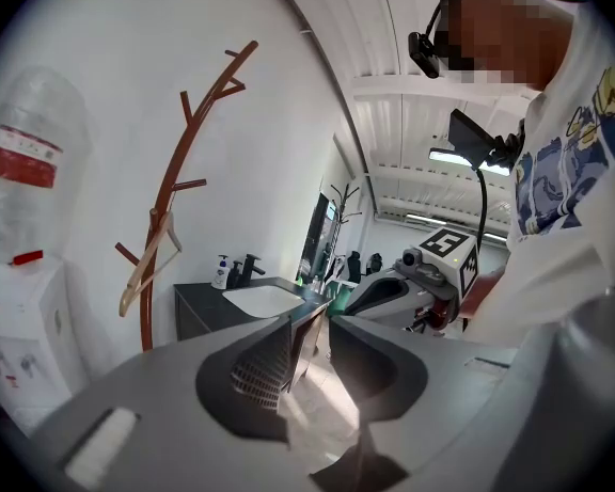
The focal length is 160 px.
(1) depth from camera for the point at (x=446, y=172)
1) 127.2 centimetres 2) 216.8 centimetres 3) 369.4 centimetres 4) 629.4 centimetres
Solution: 2
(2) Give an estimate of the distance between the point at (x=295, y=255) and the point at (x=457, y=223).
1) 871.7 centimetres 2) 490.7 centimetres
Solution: 2
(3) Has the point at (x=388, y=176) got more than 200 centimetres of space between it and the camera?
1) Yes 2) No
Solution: 1
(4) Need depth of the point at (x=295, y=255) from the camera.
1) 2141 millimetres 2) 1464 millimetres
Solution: 2
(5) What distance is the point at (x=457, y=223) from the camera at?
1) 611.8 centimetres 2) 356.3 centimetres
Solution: 2
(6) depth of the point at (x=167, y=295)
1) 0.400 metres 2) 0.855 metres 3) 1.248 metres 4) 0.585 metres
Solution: 4
